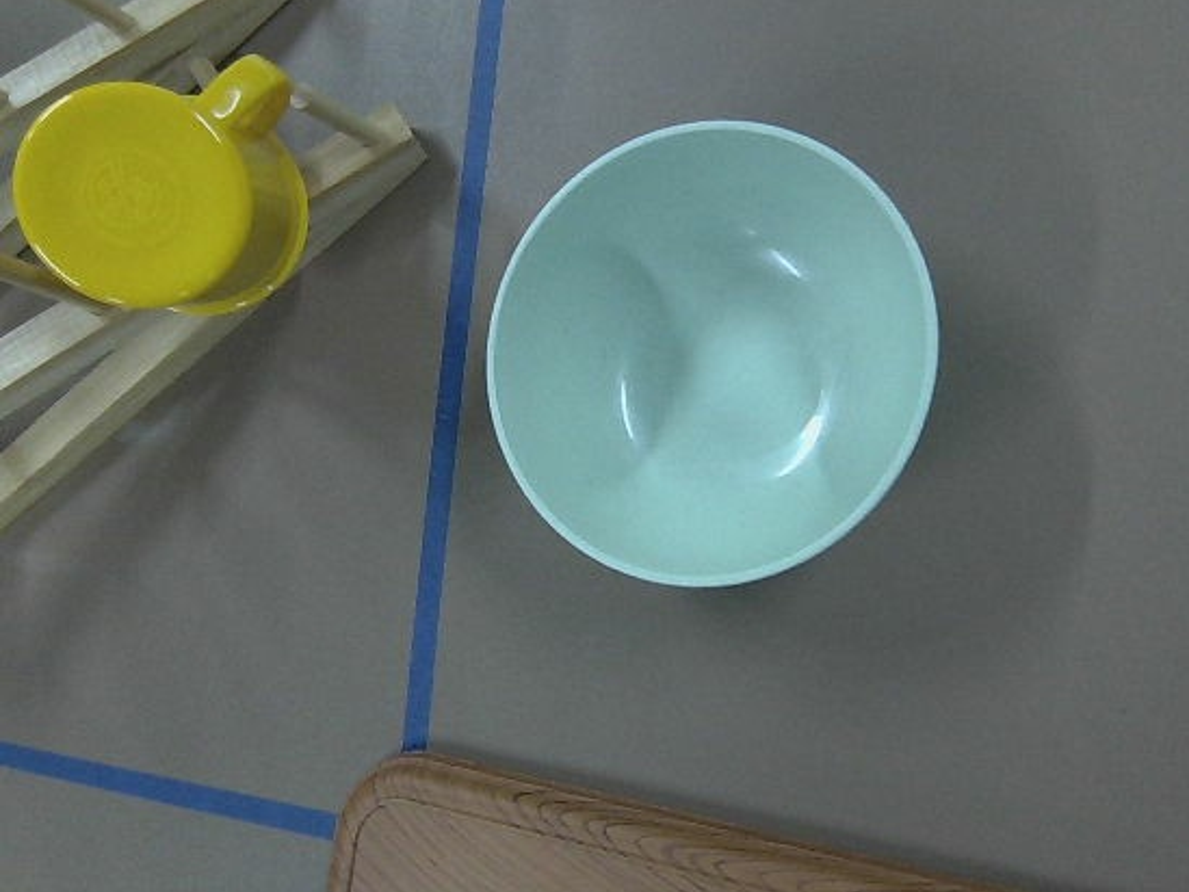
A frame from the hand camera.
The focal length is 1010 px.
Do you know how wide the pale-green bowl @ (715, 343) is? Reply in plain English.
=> The true width of the pale-green bowl @ (715, 343) is 5.3 inches.
